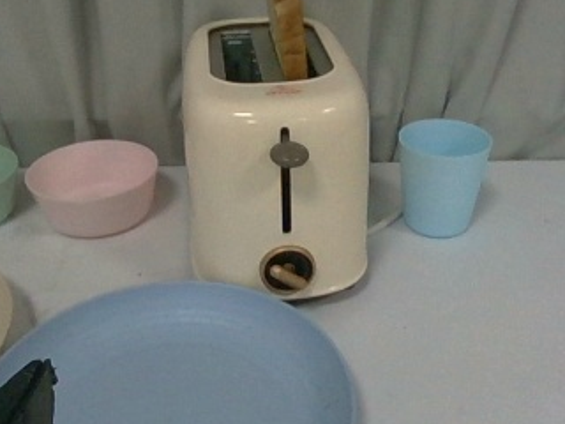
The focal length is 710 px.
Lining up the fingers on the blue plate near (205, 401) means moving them 1.6 inches left and 10.0 inches down.
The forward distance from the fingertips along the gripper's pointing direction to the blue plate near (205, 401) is 9.6 inches.
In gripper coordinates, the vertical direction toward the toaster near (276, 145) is down.
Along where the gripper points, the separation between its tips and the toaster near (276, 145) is 12.9 inches.
